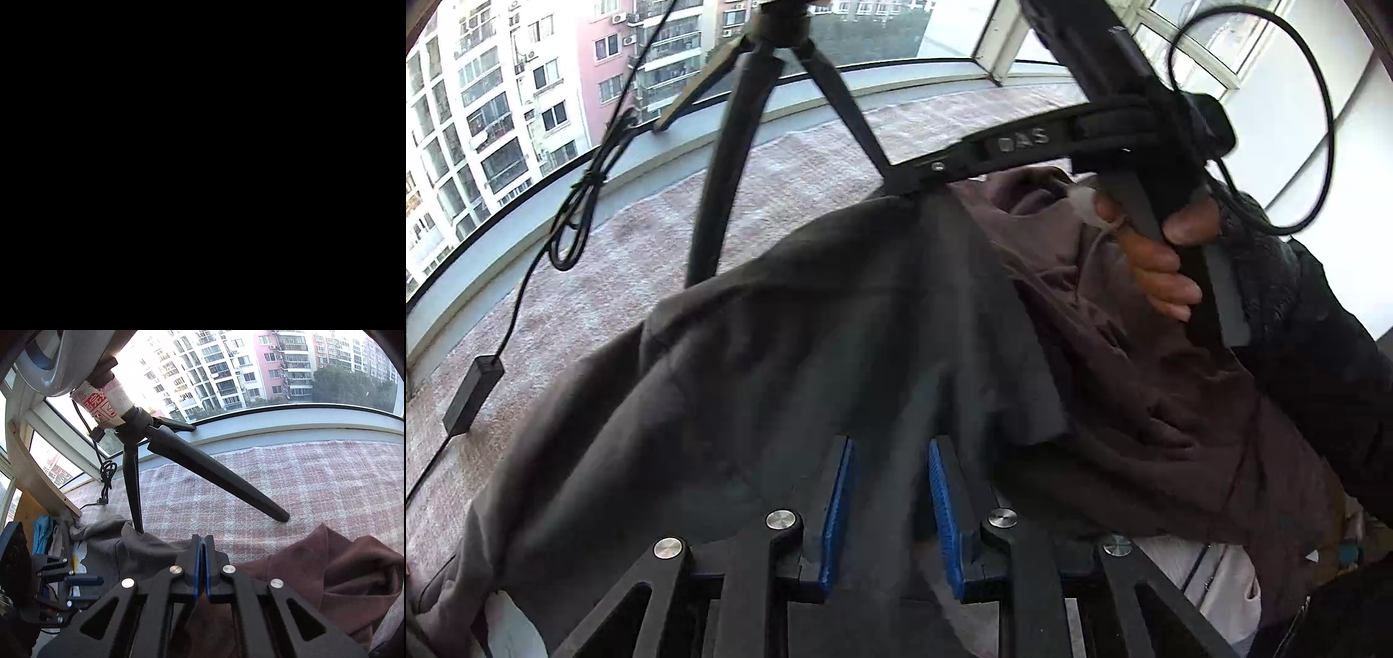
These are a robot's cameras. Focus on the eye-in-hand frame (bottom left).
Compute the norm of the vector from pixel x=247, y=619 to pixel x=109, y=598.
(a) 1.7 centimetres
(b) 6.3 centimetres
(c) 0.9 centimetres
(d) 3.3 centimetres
(b)

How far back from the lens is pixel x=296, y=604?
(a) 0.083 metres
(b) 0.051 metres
(b)

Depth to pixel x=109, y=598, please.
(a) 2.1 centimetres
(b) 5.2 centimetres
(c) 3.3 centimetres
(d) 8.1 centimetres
(b)

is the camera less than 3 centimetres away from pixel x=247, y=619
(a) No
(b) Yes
(a)

